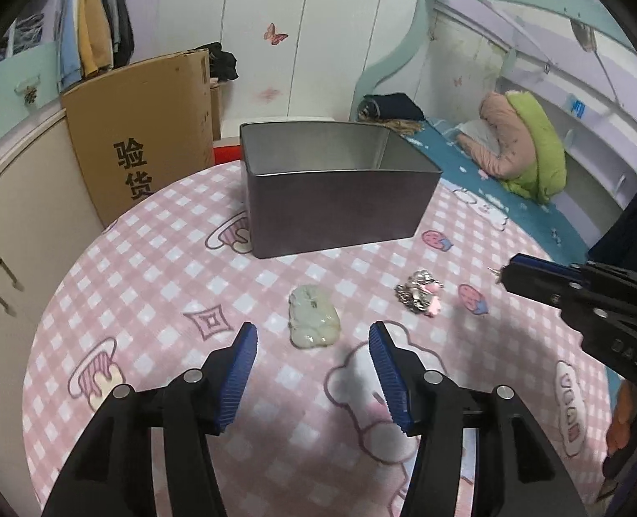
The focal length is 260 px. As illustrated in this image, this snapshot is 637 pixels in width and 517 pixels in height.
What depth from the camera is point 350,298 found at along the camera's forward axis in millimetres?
172

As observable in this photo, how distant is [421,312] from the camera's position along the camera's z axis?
0.17 meters

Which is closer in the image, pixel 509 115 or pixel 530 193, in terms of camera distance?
pixel 509 115

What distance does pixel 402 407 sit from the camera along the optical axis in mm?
69

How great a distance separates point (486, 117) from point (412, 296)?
5.325 ft

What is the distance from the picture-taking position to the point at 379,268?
0.19 meters

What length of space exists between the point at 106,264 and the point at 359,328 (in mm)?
204

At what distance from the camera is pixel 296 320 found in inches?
6.11

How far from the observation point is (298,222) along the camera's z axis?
0.17m

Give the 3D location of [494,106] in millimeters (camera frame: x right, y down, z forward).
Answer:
(1026, -893, 1040)

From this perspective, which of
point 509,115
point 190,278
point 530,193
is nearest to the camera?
point 190,278

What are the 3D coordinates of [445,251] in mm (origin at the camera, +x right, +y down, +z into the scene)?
(118, -7, 218)

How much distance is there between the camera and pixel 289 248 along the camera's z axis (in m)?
0.19

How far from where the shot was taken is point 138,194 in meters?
0.70

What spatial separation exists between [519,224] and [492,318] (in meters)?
1.03

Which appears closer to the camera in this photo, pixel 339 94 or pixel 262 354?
pixel 262 354

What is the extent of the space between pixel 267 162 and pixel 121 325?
0.18m

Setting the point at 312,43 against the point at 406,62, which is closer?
the point at 312,43

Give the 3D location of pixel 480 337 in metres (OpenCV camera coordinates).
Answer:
(0.122, 0.059, 0.160)

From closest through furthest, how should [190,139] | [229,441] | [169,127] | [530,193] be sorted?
[229,441]
[169,127]
[190,139]
[530,193]

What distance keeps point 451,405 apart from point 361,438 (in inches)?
2.98

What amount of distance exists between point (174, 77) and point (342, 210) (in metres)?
0.67

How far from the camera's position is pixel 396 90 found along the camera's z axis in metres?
1.32
